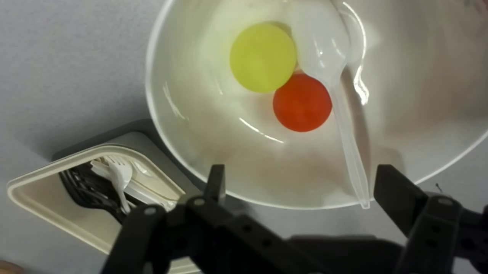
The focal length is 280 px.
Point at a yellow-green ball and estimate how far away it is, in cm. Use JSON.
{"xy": [263, 50], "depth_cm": 17.7}
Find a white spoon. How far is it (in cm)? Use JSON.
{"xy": [319, 31], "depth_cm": 17.6}
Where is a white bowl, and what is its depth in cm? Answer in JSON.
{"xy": [193, 110], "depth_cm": 19.0}
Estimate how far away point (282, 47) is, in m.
0.177
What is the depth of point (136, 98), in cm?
23.1
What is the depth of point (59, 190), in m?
0.286
